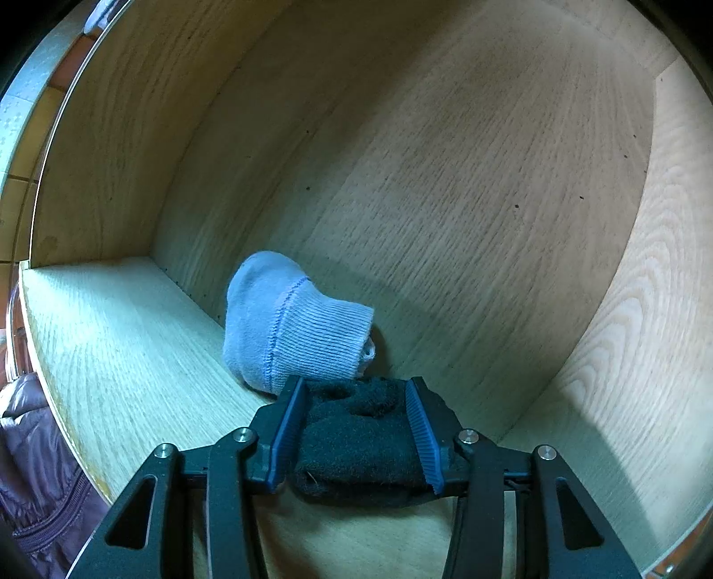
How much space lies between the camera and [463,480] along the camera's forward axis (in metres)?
0.056

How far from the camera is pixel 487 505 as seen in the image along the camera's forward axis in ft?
0.148
